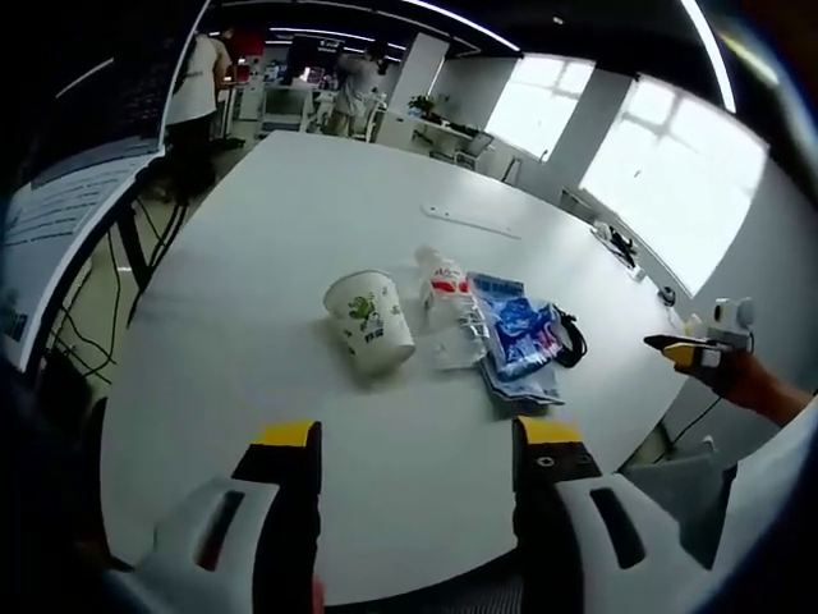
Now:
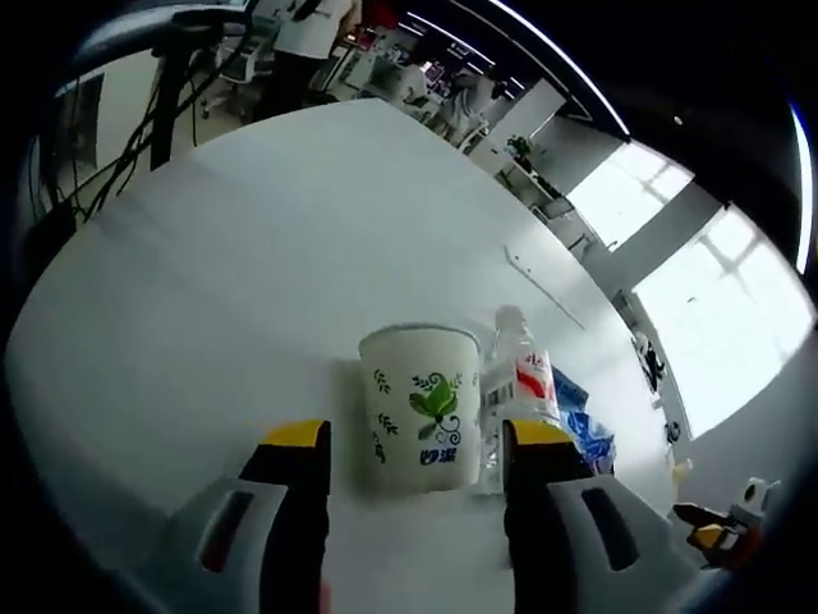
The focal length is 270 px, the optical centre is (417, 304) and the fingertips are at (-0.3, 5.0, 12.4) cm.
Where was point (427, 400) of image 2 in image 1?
[358, 311]
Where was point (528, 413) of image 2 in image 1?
[458, 310]
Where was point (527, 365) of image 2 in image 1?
[437, 276]
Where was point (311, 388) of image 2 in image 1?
[303, 343]
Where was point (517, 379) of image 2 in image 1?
[433, 287]
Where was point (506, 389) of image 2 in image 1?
[430, 296]
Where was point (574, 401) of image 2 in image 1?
[511, 292]
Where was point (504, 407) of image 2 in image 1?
[435, 309]
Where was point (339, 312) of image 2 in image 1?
[307, 295]
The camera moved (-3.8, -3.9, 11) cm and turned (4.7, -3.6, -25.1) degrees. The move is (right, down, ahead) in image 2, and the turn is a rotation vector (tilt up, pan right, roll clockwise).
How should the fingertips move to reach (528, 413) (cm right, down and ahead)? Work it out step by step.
Same point in image 1: (458, 310)
Lens distortion: too large to triangulate
Depth ≈ 17.4 cm
Right of the camera ≈ 8.1 cm
Down from the camera ≈ 8.0 cm
Offset = (right, down, depth) - fingertips = (8.1, 8.0, 17.4) - (-0.3, 5.0, 12.4) = (8.4, 3.0, 5.0) cm
Between the fingers? no
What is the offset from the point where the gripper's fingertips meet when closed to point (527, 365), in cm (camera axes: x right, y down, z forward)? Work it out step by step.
Same point in image 1: (437, 276)
Lens distortion: too large to triangulate
Depth ≈ 19.5 cm
Right of the camera ≈ 8.5 cm
Down from the camera ≈ 4.7 cm
Offset = (right, down, depth) - fingertips = (8.5, 4.7, 19.5) - (-0.3, 5.0, 12.4) = (8.8, -0.3, 7.1) cm
Between the fingers? no
